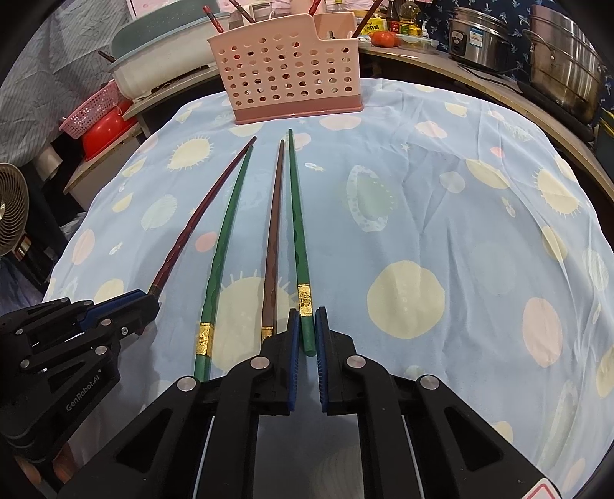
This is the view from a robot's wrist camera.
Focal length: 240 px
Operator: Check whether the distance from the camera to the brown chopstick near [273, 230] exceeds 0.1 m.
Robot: Yes
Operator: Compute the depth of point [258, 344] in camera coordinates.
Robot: The distance between the lens and point [258, 344] is 0.124 m.
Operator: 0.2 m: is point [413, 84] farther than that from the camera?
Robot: Yes
